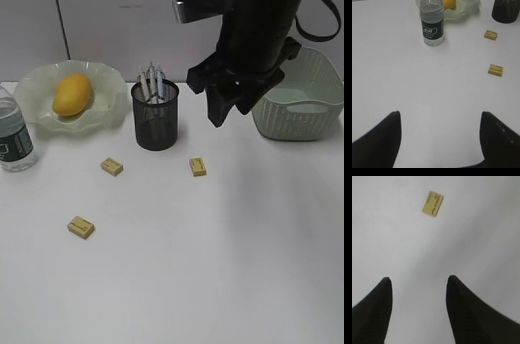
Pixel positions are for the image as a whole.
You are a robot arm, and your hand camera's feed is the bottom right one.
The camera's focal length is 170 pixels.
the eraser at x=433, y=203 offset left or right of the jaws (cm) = right by 2.3
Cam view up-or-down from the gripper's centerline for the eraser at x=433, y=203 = up
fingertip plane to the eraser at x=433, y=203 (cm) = 15.4
